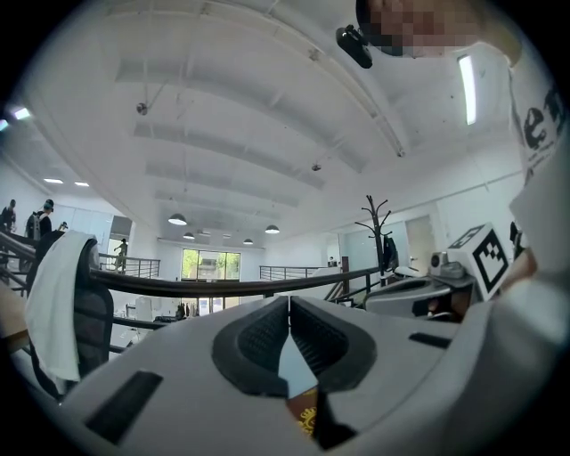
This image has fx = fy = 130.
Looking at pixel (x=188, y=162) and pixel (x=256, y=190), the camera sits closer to pixel (x=188, y=162).
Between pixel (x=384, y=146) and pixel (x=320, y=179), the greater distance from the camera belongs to pixel (x=320, y=179).
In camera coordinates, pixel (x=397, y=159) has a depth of 2.61 metres.
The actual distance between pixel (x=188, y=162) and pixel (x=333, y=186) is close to 4.53 metres.
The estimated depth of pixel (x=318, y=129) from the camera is 2.42 metres.
